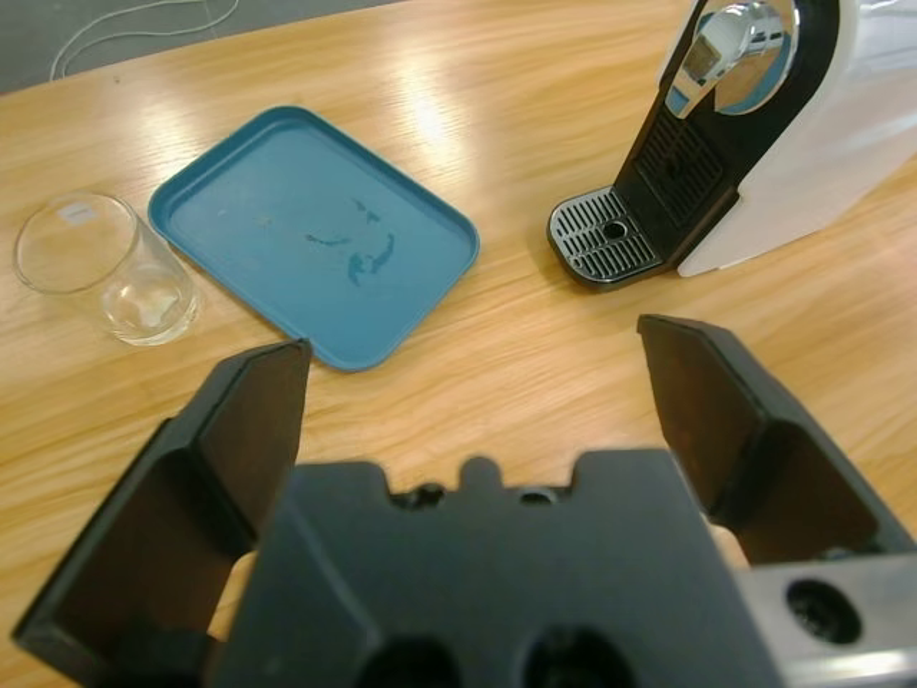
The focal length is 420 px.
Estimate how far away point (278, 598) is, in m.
0.045
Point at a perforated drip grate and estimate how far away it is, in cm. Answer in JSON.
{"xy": [599, 242], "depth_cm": 34.5}
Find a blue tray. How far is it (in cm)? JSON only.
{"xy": [304, 222], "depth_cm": 35.6}
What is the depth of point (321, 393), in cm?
31.1
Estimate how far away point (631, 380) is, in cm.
33.3
